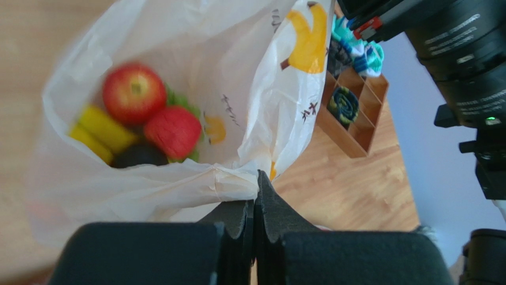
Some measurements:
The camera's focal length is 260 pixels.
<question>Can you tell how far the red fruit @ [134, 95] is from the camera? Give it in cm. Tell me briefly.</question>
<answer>28.5 centimeters, roughly.</answer>
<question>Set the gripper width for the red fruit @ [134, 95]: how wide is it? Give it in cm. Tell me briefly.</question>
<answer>roughly 6.8 centimeters</answer>
